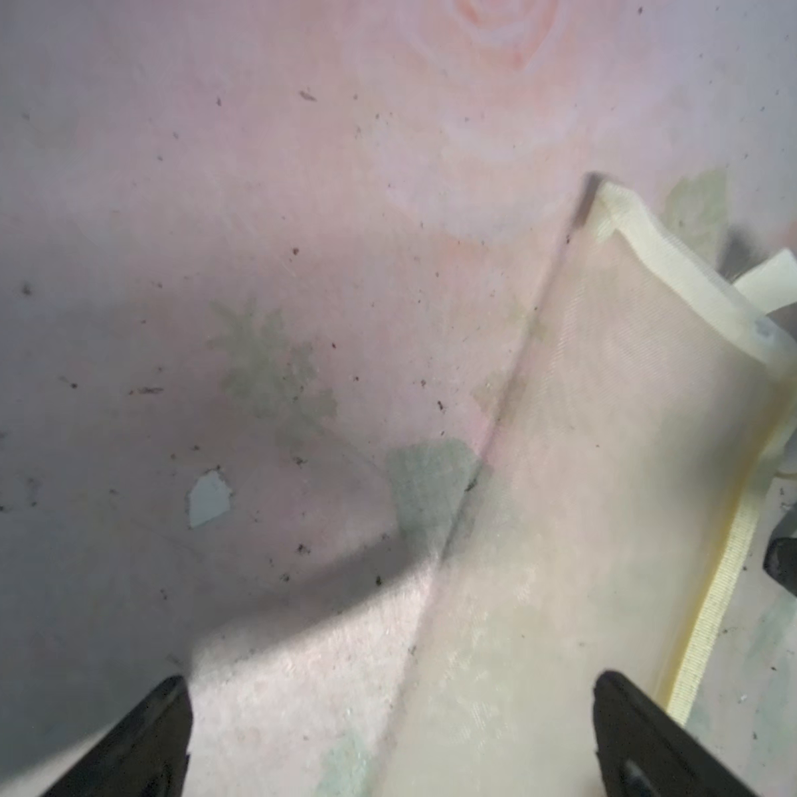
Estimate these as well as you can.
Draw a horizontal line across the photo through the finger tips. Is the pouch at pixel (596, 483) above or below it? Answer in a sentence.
In the photo, the pouch at pixel (596, 483) is above the finger tips.
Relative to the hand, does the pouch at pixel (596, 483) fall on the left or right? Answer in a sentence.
To reach the pouch at pixel (596, 483), the hand has to go right.
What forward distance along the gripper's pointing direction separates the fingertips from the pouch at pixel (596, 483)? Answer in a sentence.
Depth-wise, along the approach, the pouch at pixel (596, 483) lies in front of the fingers by 6.2 centimetres.
